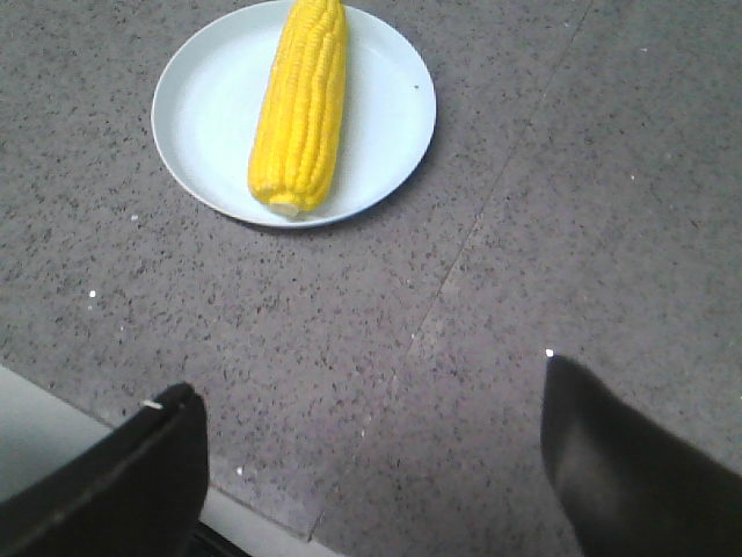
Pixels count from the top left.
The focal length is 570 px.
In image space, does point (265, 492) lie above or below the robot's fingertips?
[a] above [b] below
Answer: [b] below
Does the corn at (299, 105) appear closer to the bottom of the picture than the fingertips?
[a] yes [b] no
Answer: [b] no
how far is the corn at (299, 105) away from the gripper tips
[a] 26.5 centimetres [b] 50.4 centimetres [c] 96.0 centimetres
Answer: [a] 26.5 centimetres
